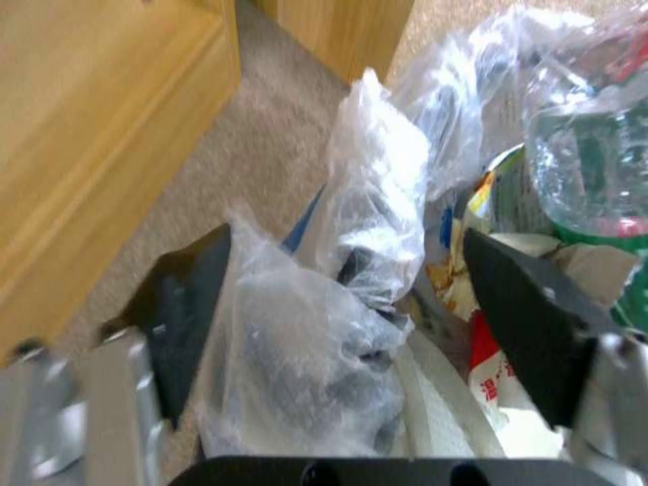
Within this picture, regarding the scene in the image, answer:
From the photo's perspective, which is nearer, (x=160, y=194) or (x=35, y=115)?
(x=35, y=115)

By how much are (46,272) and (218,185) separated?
17.4 centimetres

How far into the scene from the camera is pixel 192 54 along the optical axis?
0.325m

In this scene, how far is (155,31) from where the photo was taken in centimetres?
32.3

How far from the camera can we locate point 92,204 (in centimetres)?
29.3

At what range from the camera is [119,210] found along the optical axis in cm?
32.7

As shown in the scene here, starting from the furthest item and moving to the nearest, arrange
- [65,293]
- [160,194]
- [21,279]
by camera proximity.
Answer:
[160,194], [65,293], [21,279]

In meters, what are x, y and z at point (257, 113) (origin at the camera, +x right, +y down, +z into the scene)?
(-0.084, -0.127, 0.420)

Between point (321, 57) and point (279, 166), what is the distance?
0.444 ft

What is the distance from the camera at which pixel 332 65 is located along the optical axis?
444 millimetres

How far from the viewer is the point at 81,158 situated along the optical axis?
282 millimetres

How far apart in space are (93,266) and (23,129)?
107mm

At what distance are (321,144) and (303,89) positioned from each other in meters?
0.065

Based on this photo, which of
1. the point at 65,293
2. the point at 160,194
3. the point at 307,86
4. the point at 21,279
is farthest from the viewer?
the point at 307,86

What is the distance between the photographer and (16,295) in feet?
0.870

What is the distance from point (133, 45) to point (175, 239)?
0.152 m

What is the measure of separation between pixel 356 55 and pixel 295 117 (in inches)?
3.76

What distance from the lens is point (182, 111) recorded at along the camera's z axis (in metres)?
0.347

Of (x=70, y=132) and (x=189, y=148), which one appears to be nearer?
(x=70, y=132)

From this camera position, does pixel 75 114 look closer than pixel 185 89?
Yes

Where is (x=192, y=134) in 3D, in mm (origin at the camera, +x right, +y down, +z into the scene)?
(-152, -96, 380)

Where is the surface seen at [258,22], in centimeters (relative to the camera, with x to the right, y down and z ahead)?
(-8.9, -23.3, 45.4)

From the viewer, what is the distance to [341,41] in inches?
16.08
